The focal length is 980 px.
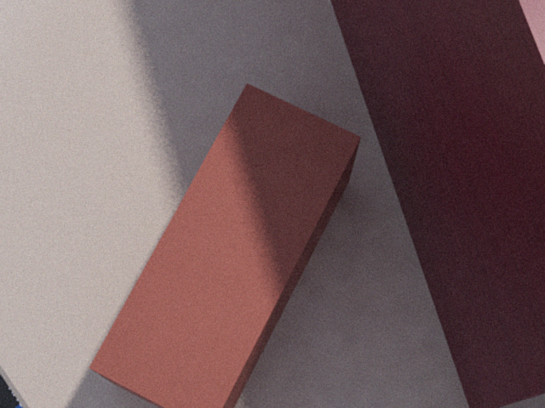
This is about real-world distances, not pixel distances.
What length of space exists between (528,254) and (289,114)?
0.11m

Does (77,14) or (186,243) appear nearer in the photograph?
(186,243)

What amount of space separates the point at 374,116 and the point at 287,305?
77 mm

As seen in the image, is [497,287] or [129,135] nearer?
[497,287]

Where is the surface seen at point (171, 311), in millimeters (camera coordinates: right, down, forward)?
(-31, 33, 302)

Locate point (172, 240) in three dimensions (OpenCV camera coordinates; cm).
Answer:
(-3.1, 1.2, 30.8)

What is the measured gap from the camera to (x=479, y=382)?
31.7cm

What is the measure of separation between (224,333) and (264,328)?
0.52 inches

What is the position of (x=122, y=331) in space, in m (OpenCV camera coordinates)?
(-0.046, 0.039, 0.300)

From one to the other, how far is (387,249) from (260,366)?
6.3 centimetres

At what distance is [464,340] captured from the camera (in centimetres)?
32.2

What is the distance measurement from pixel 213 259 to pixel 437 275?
0.263 feet

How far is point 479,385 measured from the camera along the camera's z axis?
1.047ft

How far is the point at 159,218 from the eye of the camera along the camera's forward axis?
36.0 cm

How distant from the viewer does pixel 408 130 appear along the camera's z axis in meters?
0.32

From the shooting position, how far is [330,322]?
350mm

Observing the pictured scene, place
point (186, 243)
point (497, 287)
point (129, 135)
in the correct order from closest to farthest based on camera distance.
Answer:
point (497, 287) → point (186, 243) → point (129, 135)

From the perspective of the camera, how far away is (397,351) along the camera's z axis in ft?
1.14

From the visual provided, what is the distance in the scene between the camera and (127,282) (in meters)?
0.35

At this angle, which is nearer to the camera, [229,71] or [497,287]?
[497,287]

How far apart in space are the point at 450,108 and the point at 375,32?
6.9 cm

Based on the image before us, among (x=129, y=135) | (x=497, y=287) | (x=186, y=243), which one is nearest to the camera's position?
(x=497, y=287)

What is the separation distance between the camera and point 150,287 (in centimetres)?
30.4
